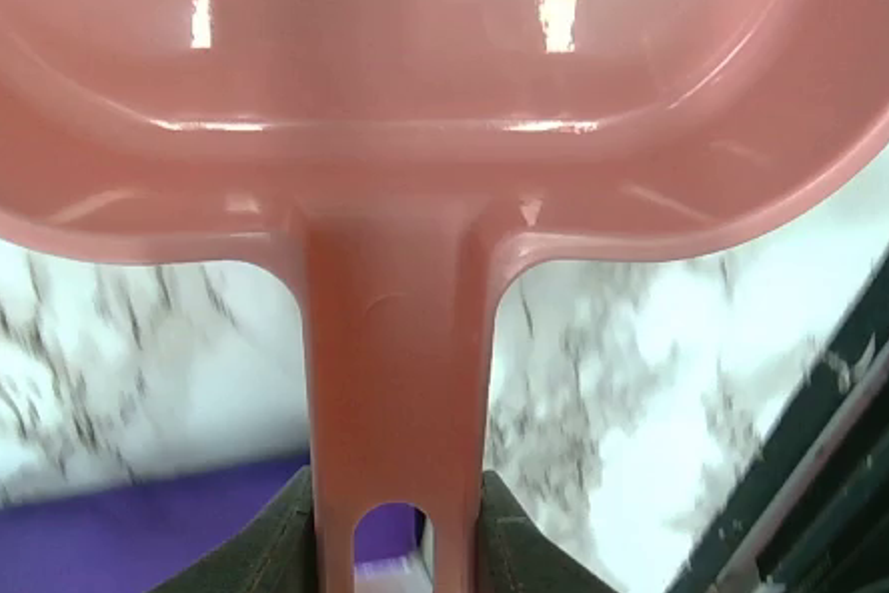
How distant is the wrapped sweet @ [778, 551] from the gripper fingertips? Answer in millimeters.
No wrapped sweet in this image

